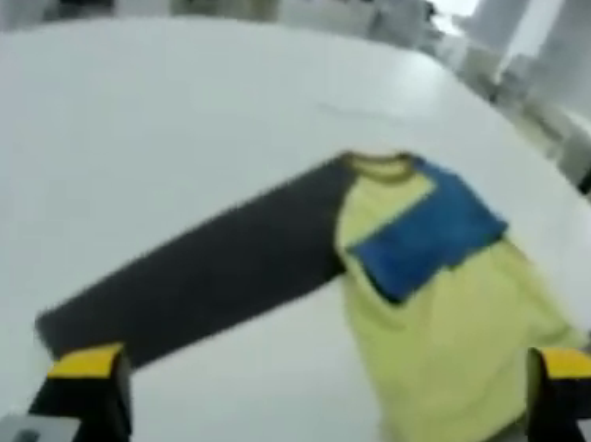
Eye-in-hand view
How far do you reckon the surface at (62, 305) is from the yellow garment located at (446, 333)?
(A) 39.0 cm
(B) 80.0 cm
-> A
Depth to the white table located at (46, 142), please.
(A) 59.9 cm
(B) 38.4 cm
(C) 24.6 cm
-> B
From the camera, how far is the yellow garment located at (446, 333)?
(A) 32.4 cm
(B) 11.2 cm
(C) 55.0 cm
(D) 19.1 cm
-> A
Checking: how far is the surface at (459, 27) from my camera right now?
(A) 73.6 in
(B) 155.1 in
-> B
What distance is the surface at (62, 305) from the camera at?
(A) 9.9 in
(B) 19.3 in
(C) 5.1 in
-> A
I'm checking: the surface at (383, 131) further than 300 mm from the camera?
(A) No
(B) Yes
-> B
